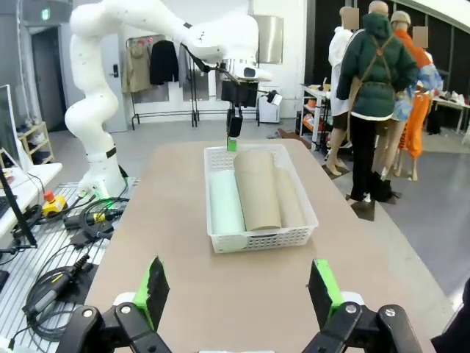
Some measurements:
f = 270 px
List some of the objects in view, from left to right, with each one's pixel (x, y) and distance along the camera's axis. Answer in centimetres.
wooden shelf: [42, 126], 270.2 cm
beige coat: [136, 78], 349.1 cm
metal clothes rack: [194, 114], 379.2 cm
white plastic basket: [217, 158], 67.1 cm
light green roll: [226, 211], 50.8 cm
beige roll: [254, 170], 50.3 cm
beige roll: [291, 209], 53.0 cm
mannequin: [338, 45], 183.3 cm
dark green jacket: [374, 100], 162.1 cm
mannequin: [375, 65], 153.8 cm
mannequin: [388, 141], 206.1 cm
mannequin: [411, 140], 234.2 cm

